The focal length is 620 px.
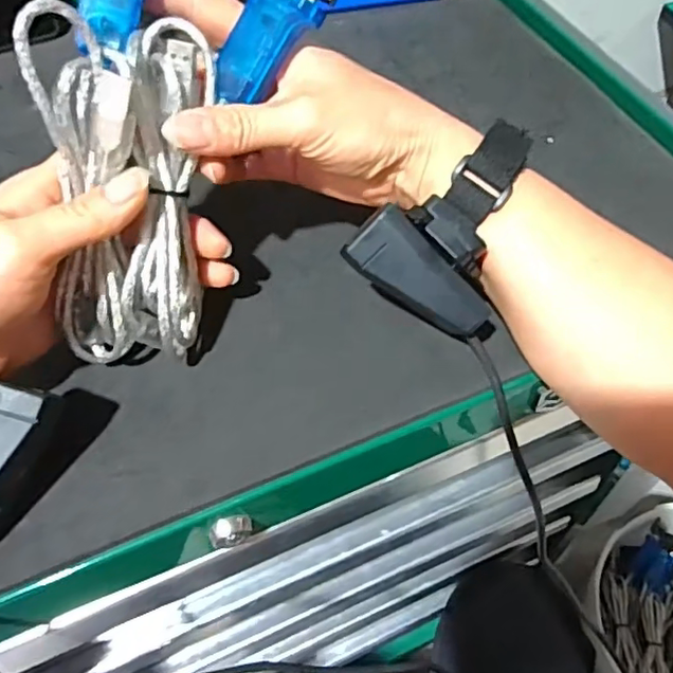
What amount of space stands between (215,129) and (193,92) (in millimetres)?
21

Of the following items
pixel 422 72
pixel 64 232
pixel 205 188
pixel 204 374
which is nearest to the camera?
pixel 64 232

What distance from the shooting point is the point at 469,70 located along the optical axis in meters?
0.478

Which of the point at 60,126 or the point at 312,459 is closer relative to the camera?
the point at 60,126

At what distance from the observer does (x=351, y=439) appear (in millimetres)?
308

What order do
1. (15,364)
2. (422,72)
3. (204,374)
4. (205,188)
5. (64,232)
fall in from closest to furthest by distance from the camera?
1. (64,232)
2. (15,364)
3. (204,374)
4. (205,188)
5. (422,72)

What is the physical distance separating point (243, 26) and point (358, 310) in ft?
0.478

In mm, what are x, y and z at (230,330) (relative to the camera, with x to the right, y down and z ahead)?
(-56, -2, 340)

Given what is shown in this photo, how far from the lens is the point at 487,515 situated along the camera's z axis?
1.684ft

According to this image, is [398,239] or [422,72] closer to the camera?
[398,239]

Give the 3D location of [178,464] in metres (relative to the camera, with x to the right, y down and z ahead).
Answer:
(-0.073, 0.061, 0.296)

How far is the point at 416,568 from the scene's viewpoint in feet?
1.749

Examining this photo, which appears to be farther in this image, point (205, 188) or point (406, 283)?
point (205, 188)

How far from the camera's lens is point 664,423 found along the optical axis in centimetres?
25.5

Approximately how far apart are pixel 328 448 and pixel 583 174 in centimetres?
25.7

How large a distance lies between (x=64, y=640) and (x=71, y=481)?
83 mm

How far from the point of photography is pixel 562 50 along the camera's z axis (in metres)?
0.485

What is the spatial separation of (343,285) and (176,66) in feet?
0.447

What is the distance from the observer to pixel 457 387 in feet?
1.025

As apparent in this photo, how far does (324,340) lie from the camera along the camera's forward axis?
1.108ft

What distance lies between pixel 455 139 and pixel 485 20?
0.290 m

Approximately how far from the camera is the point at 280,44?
280 mm

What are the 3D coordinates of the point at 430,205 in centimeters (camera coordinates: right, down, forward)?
(4.3, -5.9, 28.0)
